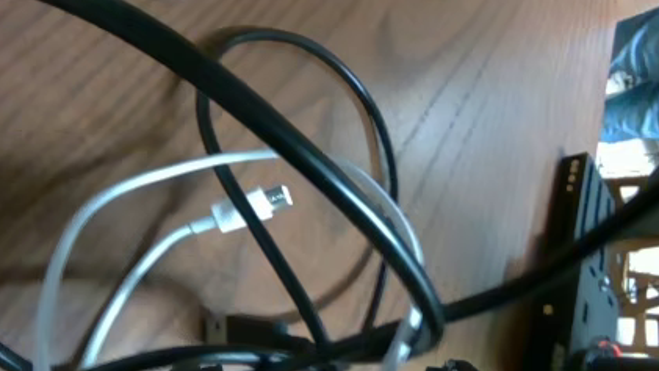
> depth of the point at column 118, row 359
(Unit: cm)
Depth: 14.1 centimeters.
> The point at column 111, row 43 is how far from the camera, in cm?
Its depth is about 16.3 centimeters.
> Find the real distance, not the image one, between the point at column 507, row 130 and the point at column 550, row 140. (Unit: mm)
Close to 74 millimeters.
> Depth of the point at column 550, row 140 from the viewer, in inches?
Approximately 16.2 inches.
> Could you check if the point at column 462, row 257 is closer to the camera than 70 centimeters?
yes
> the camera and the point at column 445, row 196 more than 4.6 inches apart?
yes
